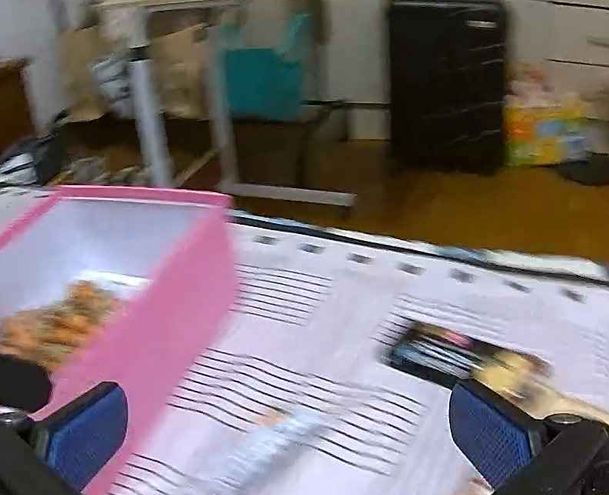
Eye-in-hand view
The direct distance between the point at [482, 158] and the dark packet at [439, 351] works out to 1315 millimeters.
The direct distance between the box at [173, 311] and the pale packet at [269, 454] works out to 135 millimeters.
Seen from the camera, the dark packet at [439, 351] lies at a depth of 451 millimeters.
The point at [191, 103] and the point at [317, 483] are 1494 millimeters apart.
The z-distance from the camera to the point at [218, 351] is 494 millimeters.
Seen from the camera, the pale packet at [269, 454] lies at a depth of 379 millimeters.
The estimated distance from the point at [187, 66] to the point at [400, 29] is 629 millimeters.
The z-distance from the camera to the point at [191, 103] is 1690 millimeters.
